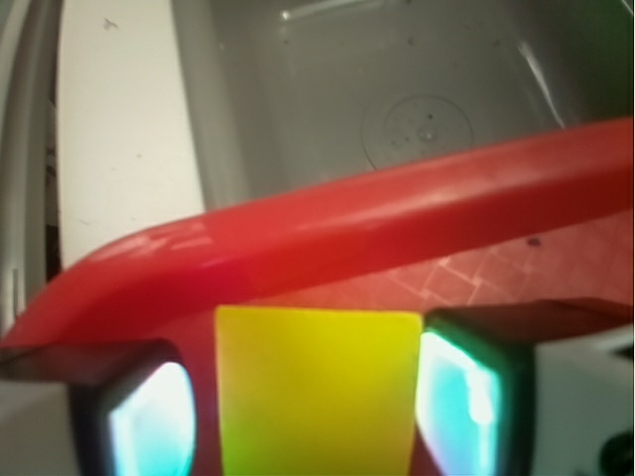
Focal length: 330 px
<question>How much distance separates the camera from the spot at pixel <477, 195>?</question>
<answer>about 6.0 cm</answer>
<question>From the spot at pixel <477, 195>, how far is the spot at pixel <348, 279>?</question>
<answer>about 3.0 cm</answer>
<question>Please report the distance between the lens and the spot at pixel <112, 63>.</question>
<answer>about 10.3 cm</answer>
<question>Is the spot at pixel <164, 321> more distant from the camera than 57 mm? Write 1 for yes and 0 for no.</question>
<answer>1</answer>
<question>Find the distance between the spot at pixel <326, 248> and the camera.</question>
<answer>about 6.4 cm</answer>
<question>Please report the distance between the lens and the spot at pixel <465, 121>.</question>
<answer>about 14.6 cm</answer>
